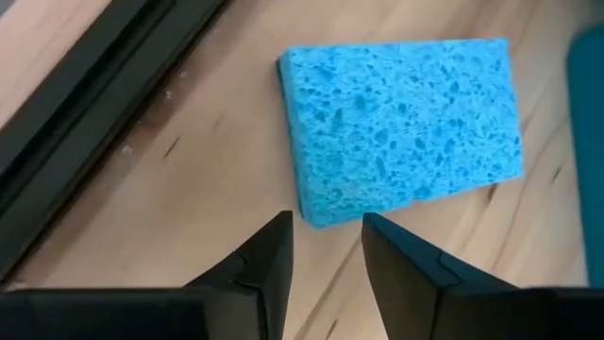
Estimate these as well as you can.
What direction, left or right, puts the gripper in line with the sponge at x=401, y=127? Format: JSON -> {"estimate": "right"}
